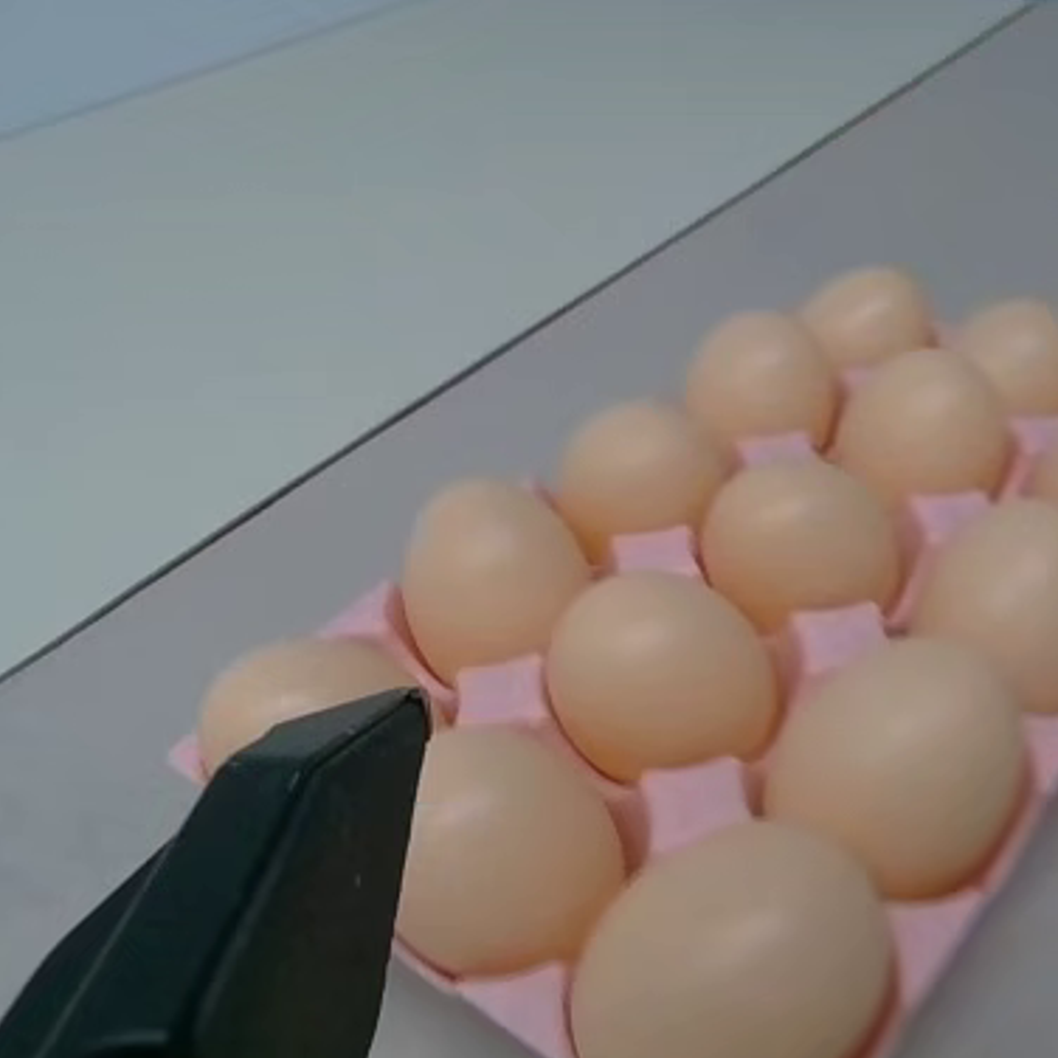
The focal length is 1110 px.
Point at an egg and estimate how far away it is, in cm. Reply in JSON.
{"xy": [733, 977], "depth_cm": 15.1}
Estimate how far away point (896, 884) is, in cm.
17.3
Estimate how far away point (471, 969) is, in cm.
16.7
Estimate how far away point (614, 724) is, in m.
0.19
